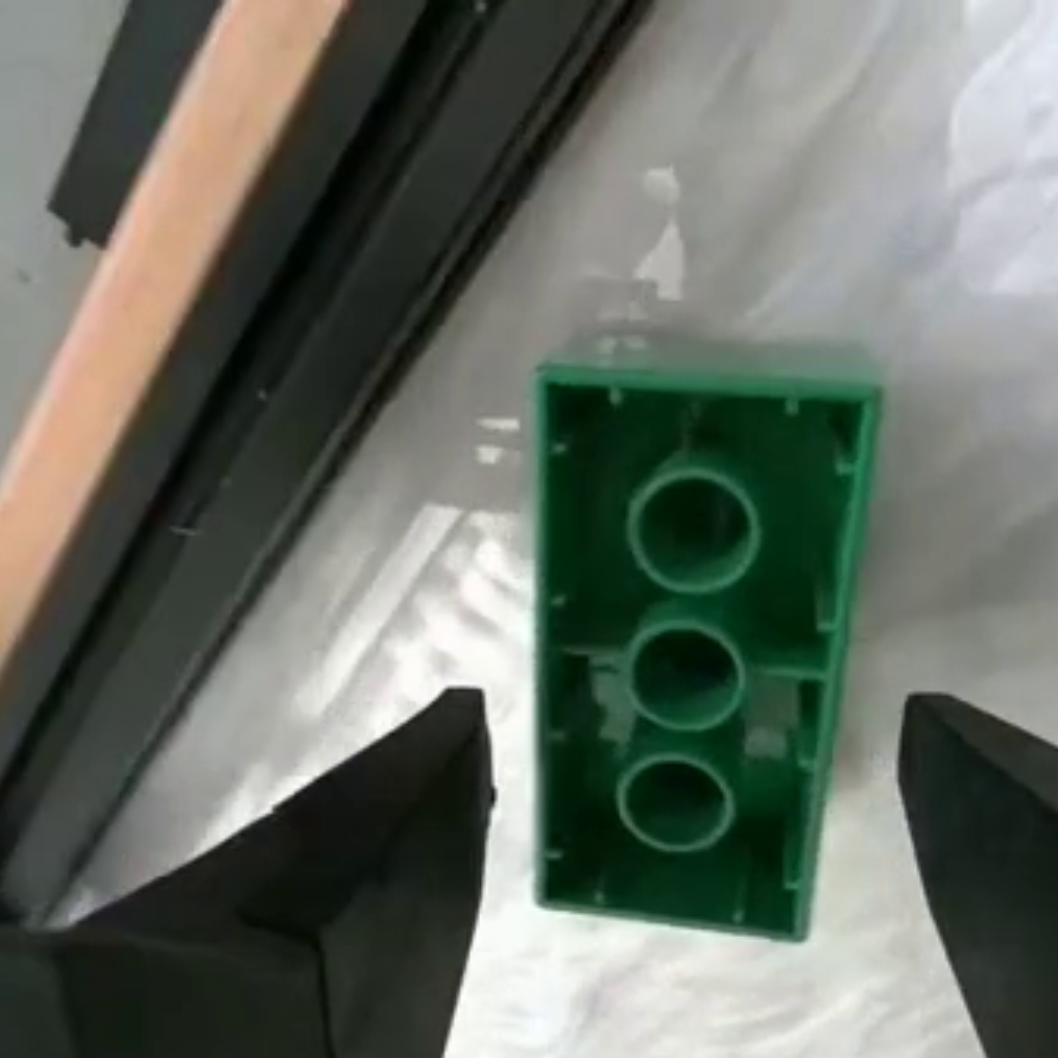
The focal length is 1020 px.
(1) how wide would u say the small green square block seen at [705, 436] is
Measure in cm. Digits only.
Solution: 3.3
(2) Whats the length of the small green square block seen at [705, 436]
Measure in cm. Digits only.
Solution: 6.7
